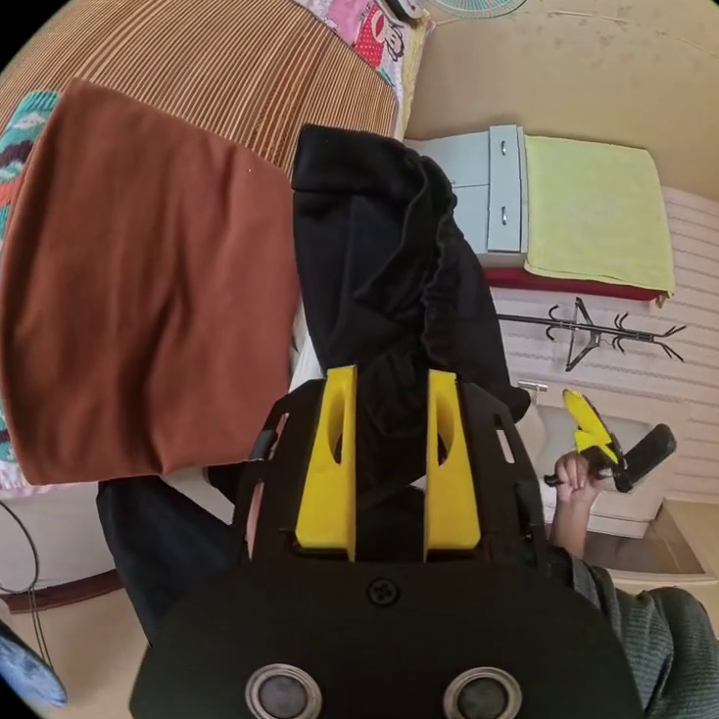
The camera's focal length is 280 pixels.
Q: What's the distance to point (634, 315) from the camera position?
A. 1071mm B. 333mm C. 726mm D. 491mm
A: A. 1071mm
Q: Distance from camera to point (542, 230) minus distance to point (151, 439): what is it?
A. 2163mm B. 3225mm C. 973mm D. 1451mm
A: C. 973mm
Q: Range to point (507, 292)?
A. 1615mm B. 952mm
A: A. 1615mm
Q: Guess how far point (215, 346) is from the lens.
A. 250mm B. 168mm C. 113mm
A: A. 250mm
